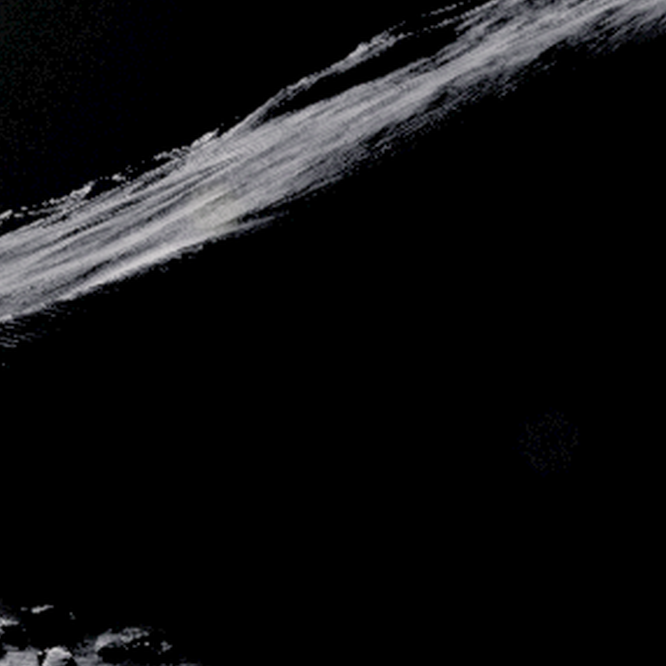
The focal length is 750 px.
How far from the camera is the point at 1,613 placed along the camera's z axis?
60.1 ft

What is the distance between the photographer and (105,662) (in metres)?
17.2

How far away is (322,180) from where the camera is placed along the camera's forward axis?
68.8 meters

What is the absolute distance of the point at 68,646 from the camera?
57.7 feet
